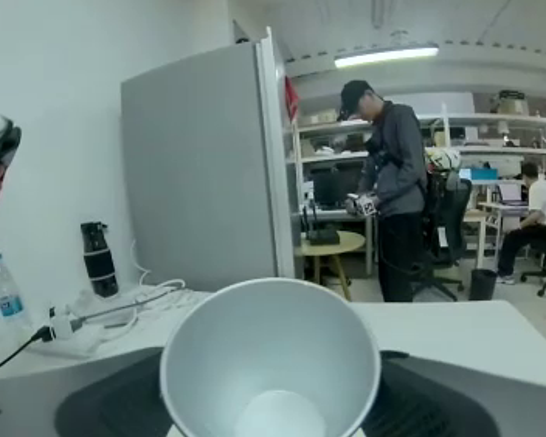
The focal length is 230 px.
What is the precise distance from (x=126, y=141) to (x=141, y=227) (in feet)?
1.019

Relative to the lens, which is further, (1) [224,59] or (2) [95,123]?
(2) [95,123]

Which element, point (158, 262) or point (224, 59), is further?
point (158, 262)

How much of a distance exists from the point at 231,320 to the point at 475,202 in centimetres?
335.8

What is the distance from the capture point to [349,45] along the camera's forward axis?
2.707 metres

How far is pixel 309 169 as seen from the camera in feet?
11.427

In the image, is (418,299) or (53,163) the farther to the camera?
(418,299)

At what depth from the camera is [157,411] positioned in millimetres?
63

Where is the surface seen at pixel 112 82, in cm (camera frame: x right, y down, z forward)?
(-64.3, -56.3, 76.9)

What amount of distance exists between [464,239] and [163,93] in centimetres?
225.2

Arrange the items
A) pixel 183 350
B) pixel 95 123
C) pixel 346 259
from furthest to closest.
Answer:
1. pixel 346 259
2. pixel 95 123
3. pixel 183 350

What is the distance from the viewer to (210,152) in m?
0.684

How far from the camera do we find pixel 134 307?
0.537 m

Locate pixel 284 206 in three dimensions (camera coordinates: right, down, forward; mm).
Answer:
(32, -33, 648)

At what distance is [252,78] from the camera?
2.066 feet

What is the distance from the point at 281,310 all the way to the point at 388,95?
414.9 centimetres

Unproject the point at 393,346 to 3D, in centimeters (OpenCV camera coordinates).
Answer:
(21.6, 22.4, 35.4)

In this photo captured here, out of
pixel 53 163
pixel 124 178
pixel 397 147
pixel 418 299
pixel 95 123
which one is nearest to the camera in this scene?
pixel 53 163

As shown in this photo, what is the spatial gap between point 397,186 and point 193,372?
1.266 m

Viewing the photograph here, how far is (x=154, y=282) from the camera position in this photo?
2.633 ft

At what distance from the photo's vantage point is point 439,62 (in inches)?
107.27

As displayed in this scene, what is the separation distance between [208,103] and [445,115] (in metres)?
3.113

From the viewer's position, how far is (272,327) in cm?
9.7
